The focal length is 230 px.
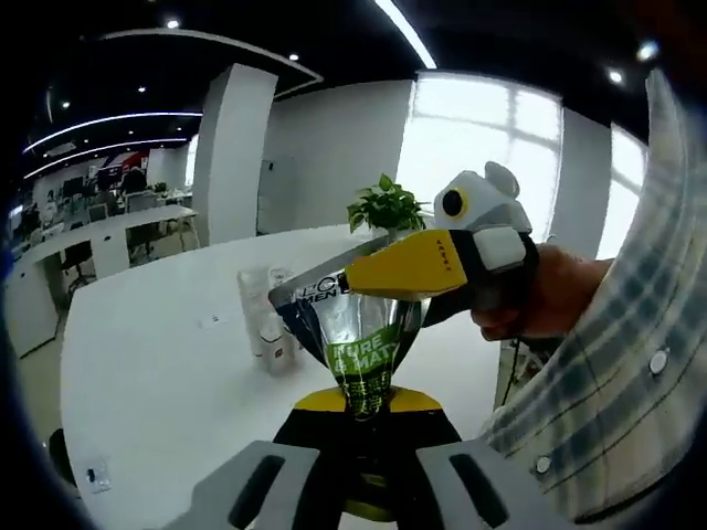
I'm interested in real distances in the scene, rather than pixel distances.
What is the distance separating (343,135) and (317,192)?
846mm

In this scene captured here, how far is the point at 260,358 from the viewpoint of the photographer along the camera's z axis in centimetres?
35.2

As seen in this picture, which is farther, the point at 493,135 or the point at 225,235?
the point at 225,235

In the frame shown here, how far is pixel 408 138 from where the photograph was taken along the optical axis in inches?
88.31

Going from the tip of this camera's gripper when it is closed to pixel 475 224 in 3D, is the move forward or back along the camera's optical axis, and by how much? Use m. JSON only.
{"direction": "forward", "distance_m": 0.035}

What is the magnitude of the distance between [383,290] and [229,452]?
1.021 feet

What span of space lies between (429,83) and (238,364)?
302.6 cm

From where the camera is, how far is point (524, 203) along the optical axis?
1849 mm

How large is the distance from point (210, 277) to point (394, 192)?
894 mm

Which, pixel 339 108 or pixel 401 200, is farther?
pixel 339 108

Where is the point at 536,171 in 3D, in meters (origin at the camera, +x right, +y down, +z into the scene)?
(1.726, -1.083, 1.681)

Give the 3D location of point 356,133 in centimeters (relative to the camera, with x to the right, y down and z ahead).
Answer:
(-9.8, -180.1, 246.4)

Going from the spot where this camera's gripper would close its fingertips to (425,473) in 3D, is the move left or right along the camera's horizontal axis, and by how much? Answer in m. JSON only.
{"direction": "right", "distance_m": 0.020}

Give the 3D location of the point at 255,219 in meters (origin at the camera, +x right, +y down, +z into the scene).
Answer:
(-1.393, -0.777, 2.703)

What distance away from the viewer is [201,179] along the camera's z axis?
2.051m

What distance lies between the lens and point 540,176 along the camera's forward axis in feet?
5.482

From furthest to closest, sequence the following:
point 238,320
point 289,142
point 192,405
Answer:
point 289,142, point 238,320, point 192,405

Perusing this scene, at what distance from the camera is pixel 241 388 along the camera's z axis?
31.3 cm

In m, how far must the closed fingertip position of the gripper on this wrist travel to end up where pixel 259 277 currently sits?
0.250

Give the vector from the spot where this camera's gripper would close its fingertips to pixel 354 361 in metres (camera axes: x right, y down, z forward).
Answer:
(-0.002, -0.014, -0.024)

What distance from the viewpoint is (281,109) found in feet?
9.345

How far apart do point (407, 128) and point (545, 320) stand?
2702mm

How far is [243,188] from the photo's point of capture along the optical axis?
93.41 inches

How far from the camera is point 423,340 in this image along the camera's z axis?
51.6cm

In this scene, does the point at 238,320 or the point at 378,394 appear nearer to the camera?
the point at 378,394

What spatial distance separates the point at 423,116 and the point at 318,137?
1423mm

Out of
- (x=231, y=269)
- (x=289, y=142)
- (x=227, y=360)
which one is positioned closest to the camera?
(x=227, y=360)
